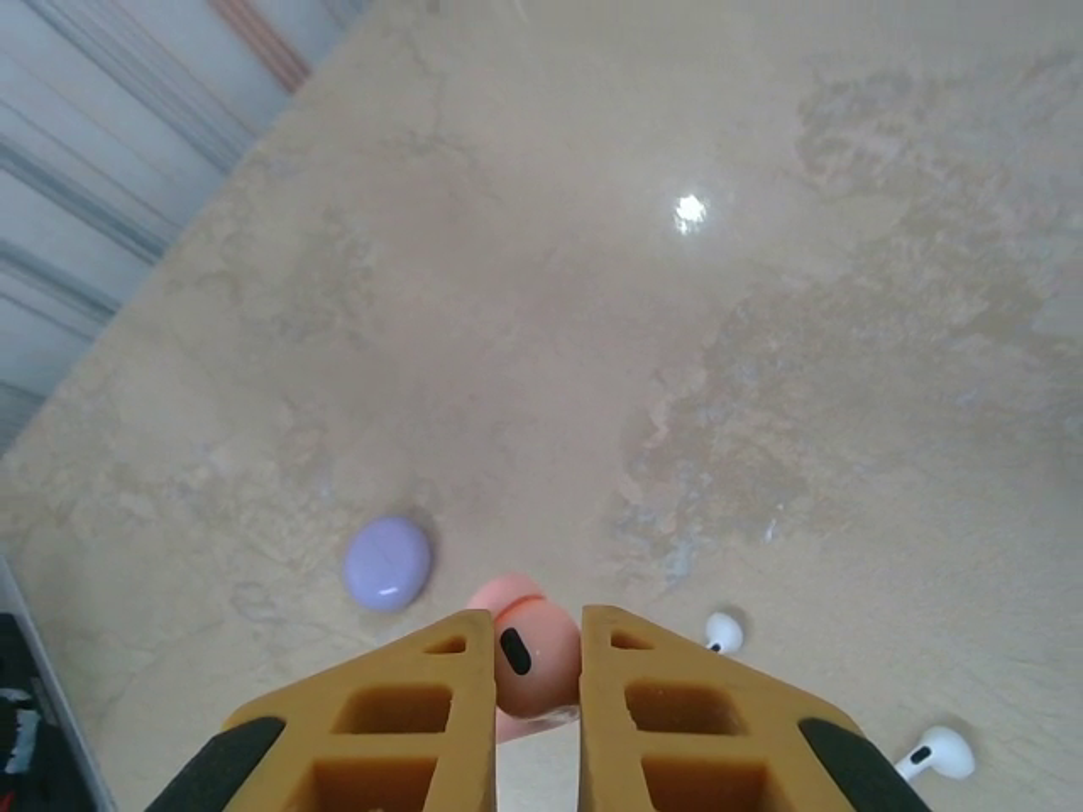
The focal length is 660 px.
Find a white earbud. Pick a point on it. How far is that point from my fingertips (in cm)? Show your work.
Where the fingertips would meet: at (551, 655), depth ≈ 9.4 cm
White earbud: at (941, 751), depth ≈ 22.8 cm
Ahead = object depth − fingertip depth = 22.8 − 9.4 = 13.4 cm
Right of the fingertips ≈ 13.8 cm
Down from the fingertips ≈ 8.6 cm
Distance = √(ahead² + right² + down²) = √(13.4² + 13.8² + 8.6²) = 21.1 cm
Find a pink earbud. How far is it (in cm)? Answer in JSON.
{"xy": [535, 630], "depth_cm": 8.6}
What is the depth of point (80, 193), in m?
0.583
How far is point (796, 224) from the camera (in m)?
0.346
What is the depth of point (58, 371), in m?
0.635
